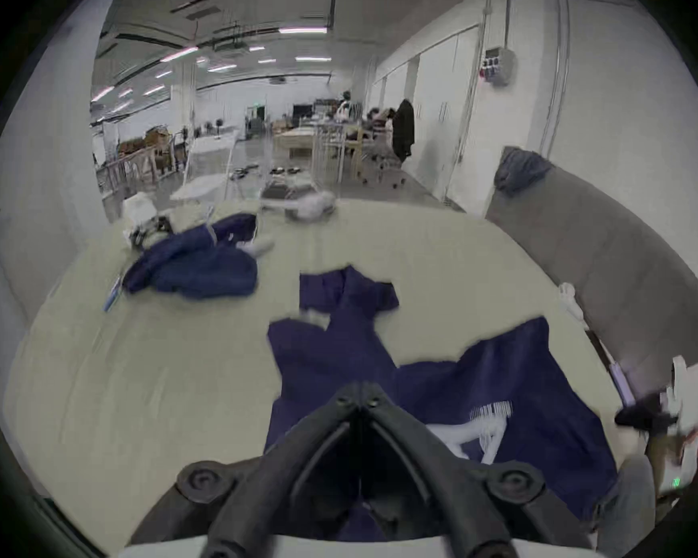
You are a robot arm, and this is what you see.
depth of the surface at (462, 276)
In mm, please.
558 mm.
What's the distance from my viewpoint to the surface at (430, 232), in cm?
75.2 cm.
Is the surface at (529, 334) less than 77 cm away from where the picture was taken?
Yes.
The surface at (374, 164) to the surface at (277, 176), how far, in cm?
140.4 cm.
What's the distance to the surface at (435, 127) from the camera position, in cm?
256.4 cm.
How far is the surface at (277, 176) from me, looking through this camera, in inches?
114.1 in.
